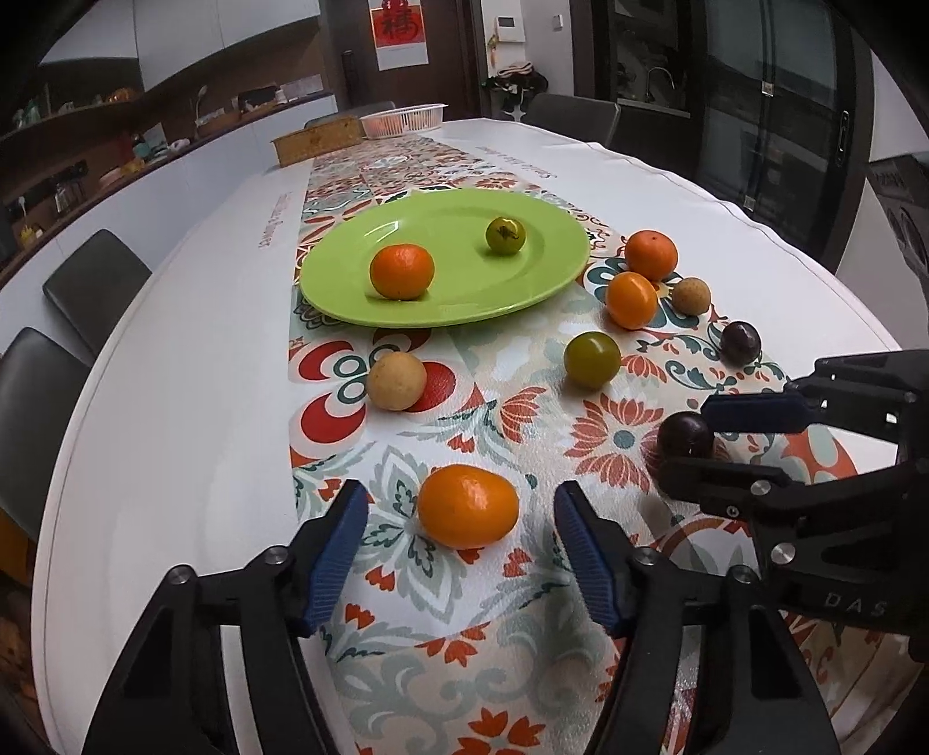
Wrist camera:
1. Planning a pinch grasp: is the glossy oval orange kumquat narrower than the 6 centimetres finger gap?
yep
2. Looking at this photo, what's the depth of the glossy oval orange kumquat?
11.2 centimetres
